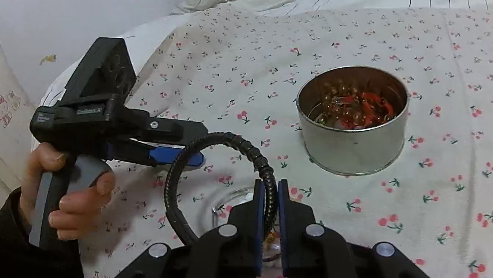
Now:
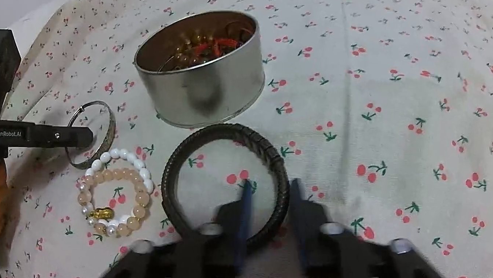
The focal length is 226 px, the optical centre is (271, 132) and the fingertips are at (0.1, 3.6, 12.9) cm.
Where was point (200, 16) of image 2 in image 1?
[346, 69]
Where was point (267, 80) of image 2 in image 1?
[407, 136]
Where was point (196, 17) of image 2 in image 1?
[342, 69]
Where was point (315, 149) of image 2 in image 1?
[449, 198]
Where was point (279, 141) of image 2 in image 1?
[422, 191]
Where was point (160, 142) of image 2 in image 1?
[317, 186]
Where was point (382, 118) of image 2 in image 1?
out of view
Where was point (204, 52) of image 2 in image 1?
[352, 104]
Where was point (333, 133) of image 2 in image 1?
[462, 185]
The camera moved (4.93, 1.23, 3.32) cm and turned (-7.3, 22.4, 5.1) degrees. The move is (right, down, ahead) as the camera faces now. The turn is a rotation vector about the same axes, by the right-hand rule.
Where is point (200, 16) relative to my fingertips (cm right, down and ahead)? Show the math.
In image 1: (346, 69)
Lens distortion: too large to triangulate
Estimated depth ≈ 18.3 cm
Right of the camera ≈ -6.5 cm
Down from the camera ≈ -10.8 cm
From the fingertips = (right, down, depth) − fingertips = (-6.5, -10.8, 18.3) − (0.1, 3.6, 12.9) = (-6.6, -14.4, 5.4) cm
Between the fingers? no
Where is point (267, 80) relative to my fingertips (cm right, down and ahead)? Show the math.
In image 1: (407, 136)
Lens distortion: too large to triangulate
Estimated depth ≈ 18.0 cm
Right of the camera = (x − centre x) × depth ÷ focal length = (267 − 271) × 18.0 ÷ 226 = -0.3 cm
Down from the camera = (y − centre y) × depth ÷ focal length = (80 − 132) × 18.0 ÷ 226 = -4.1 cm
From the fingertips = (right, down, depth) − fingertips = (-0.3, -4.1, 18.0) − (0.1, 3.6, 12.9) = (-0.4, -7.7, 5.1) cm
Between the fingers? no
